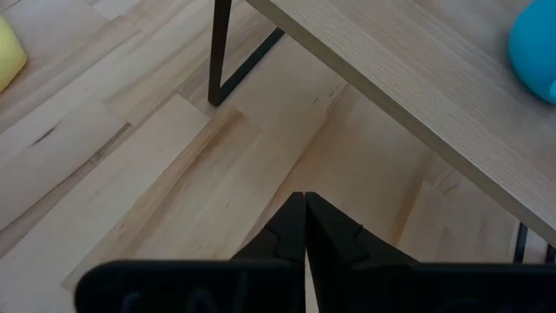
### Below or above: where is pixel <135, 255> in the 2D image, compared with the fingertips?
below

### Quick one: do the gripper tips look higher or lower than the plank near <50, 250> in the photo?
higher

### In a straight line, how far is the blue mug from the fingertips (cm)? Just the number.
19.6

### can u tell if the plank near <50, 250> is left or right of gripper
left

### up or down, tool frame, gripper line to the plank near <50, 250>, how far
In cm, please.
8.3 down

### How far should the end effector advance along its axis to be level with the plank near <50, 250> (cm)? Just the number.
7.9

